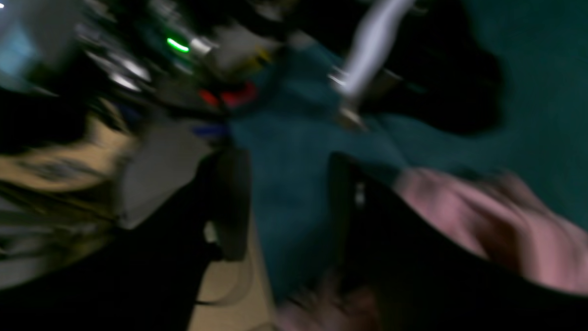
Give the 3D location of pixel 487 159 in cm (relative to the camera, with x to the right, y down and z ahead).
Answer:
(15.4, -0.5, 21.8)

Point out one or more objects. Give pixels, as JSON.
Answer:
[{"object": "pink T-shirt", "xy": [489, 224]}]

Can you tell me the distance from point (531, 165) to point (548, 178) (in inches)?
0.53

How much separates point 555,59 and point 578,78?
0.023 meters

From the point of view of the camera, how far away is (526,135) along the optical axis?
0.702 feet

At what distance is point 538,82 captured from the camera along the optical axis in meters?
0.224

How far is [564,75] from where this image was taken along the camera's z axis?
0.717 ft

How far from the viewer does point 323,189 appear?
244 millimetres

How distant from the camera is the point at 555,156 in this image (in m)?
0.201

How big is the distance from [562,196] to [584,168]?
0.026 meters

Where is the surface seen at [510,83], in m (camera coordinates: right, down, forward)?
(0.184, -0.069, 0.232)

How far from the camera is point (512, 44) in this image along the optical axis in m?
0.244

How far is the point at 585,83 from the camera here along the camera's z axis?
211 millimetres

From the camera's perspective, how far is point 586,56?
217 mm

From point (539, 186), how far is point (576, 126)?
0.054 meters
